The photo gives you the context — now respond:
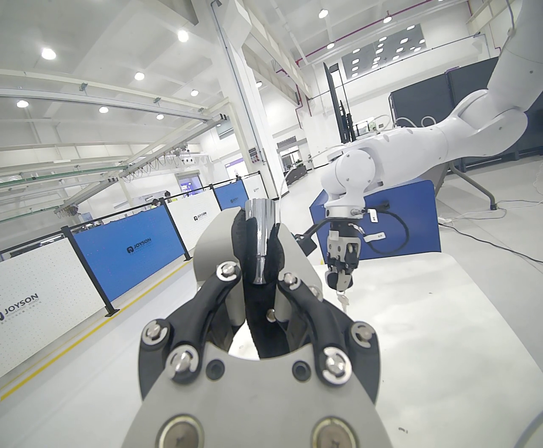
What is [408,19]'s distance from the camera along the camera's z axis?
501.2 centimetres

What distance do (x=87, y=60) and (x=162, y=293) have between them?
15.488ft

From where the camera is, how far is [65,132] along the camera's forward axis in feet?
14.44

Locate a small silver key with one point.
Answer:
(343, 298)

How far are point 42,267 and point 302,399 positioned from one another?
9.872ft

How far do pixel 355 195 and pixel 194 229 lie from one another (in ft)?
12.83

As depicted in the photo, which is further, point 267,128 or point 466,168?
point 267,128

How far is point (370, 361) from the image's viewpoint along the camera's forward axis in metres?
0.06

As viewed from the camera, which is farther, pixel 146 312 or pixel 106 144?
pixel 106 144

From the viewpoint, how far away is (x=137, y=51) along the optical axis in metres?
4.07

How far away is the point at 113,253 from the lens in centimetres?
265.7

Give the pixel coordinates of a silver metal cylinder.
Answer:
(259,225)

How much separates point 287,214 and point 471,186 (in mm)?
2968

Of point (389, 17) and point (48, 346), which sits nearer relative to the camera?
point (48, 346)

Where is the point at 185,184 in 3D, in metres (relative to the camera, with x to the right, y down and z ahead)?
(-2.437, -1.422, 6.611)

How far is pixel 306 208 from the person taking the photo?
168.67 inches

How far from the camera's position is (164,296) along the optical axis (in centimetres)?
248.1

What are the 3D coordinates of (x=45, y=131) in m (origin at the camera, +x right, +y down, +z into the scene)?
(-4.727, -2.132, 4.084)

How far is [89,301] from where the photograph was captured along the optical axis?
2.32 metres
